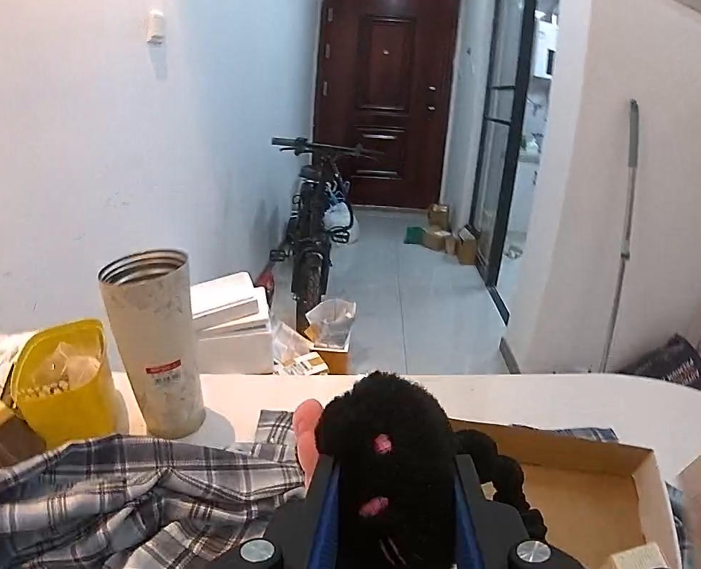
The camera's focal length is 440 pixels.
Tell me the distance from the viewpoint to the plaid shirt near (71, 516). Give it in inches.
Estimated at 9.1 in.
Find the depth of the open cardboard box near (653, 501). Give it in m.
It's 0.266 m away.
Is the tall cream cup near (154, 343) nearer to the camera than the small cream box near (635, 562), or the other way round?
The small cream box is closest.
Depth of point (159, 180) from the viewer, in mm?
About 1207 mm from the camera.
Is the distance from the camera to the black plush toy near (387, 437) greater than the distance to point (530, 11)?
No.
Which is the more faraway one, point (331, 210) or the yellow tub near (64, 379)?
It would be point (331, 210).
